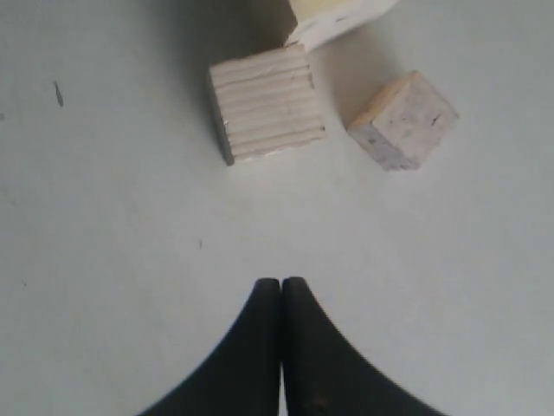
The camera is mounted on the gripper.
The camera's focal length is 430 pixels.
how wide the small pale wooden cube at (409, 117) is? [centimeters] Just the number.

5.4

